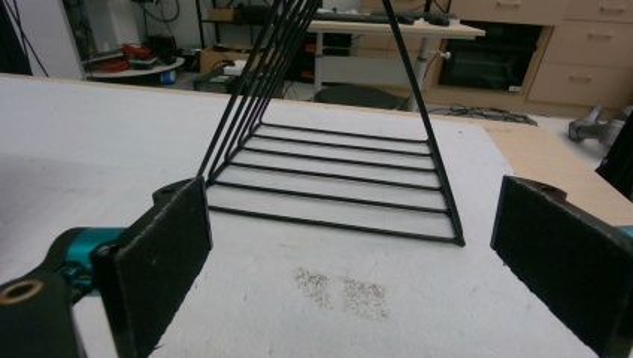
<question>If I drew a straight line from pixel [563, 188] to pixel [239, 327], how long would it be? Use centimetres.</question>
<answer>32.0 centimetres.</answer>
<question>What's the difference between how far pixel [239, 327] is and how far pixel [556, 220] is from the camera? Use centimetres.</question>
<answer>7.9 centimetres.</answer>
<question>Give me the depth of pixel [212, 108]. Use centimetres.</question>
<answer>40.9 centimetres.</answer>
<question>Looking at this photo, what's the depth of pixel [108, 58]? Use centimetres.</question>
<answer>247.4 centimetres.</answer>
